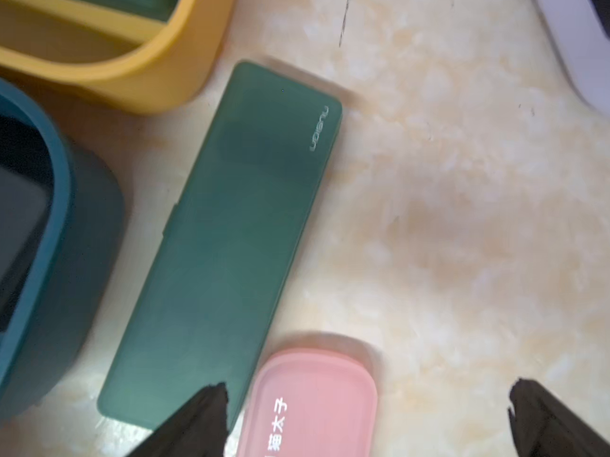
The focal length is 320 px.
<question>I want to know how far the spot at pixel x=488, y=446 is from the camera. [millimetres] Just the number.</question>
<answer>195</answer>
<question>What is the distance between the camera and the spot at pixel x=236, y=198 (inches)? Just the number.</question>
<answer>7.8</answer>
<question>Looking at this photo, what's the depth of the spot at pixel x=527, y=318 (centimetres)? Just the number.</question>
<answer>20.3</answer>
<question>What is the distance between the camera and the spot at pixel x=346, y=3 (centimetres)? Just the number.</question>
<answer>23.2</answer>
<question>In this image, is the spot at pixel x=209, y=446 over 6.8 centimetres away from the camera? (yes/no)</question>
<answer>Yes</answer>
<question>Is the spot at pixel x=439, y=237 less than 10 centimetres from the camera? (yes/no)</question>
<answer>No</answer>
